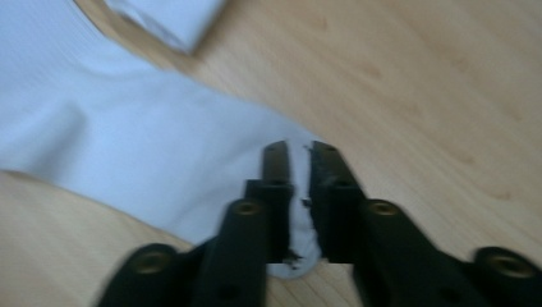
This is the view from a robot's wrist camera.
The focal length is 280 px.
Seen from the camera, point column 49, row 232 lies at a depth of 134 millimetres.
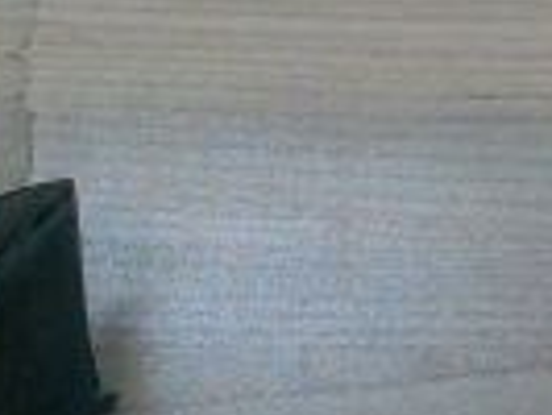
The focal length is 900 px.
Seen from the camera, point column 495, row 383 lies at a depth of 100 millimetres.
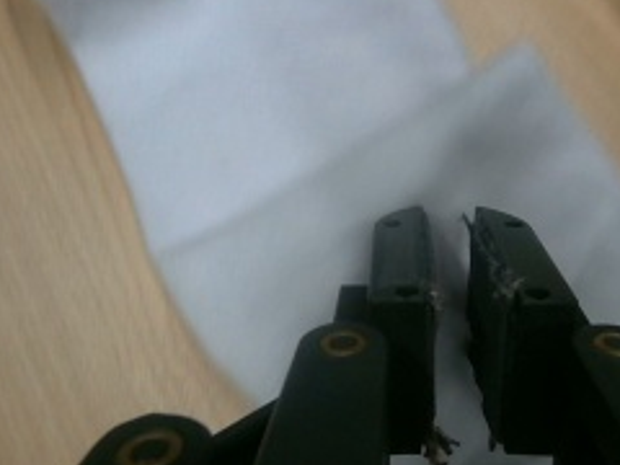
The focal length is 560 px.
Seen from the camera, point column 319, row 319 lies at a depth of 99 millimetres.
